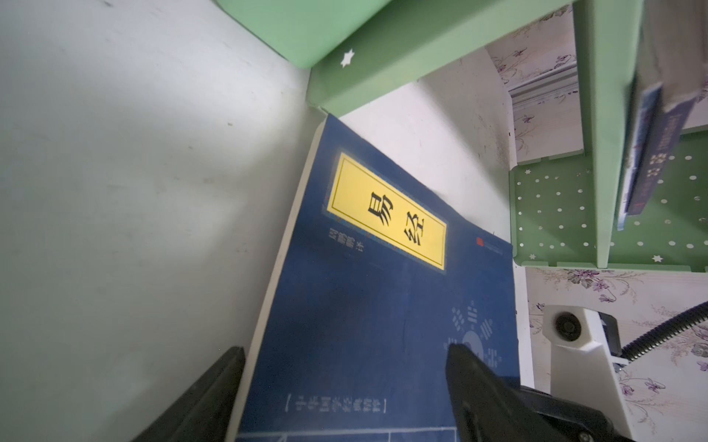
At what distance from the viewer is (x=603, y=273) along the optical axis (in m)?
0.548

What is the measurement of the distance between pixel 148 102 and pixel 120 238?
1.76 inches

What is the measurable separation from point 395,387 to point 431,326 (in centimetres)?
4.0

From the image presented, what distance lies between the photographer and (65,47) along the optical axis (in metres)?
0.074

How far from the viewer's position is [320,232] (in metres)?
0.107

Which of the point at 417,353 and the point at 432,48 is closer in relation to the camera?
the point at 432,48

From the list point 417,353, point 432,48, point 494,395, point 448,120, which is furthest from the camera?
point 448,120

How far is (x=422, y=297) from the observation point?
0.477 feet

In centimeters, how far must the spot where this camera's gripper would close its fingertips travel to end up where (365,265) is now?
4.1

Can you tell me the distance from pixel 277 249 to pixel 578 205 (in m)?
0.533

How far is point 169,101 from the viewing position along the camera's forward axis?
91mm

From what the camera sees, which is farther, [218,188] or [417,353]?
[417,353]

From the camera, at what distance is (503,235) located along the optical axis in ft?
1.459

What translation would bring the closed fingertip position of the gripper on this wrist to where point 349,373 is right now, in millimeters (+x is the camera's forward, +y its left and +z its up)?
(10, -1, -10)

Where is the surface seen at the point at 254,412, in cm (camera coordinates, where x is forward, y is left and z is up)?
(7.9, 3.0, -5.8)

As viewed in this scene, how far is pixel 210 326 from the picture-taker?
97 mm

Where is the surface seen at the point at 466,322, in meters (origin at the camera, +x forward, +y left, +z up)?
(0.169, -0.079, -0.066)

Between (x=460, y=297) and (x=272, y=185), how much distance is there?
140 mm

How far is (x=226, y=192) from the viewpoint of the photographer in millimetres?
105

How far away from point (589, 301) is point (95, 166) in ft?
2.661

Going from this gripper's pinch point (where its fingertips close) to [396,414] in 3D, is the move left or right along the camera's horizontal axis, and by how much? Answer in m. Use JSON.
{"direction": "right", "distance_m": 0.023}

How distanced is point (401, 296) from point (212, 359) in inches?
3.55

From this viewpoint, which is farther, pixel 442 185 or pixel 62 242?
pixel 442 185

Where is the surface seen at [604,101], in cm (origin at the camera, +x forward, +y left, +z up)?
(10.2, -10.5, 4.5)

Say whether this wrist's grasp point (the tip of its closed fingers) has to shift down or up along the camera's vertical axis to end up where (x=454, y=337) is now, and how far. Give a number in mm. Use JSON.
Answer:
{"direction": "down", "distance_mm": 20}

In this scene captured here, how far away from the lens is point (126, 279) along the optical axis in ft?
0.264

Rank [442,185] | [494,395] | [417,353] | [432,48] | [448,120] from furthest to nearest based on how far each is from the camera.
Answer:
[448,120] → [442,185] → [417,353] → [432,48] → [494,395]
